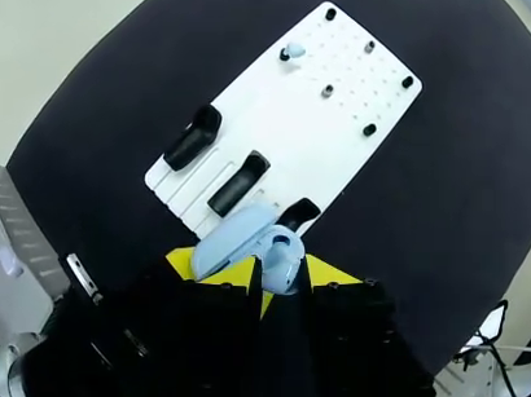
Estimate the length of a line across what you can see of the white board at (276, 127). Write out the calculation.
Actual size ≈ 15.9 cm
Opposite edges: (231, 84), (342, 190)
Apparent size = sqrt((342 - 231)^2 + (190 - 84)^2) = 153 px
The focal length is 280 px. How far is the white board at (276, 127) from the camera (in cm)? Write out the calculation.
Depth = focal length * actual size / apparent size = 280 * 15.9 / 153 = 29.1 cm
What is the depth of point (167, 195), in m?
0.254
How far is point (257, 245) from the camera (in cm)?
12.5
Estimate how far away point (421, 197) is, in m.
0.283
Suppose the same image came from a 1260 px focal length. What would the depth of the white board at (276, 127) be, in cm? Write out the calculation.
Depth = focal length * actual size / apparent size = 1260 * 15.9 / 153 = 130.9 cm
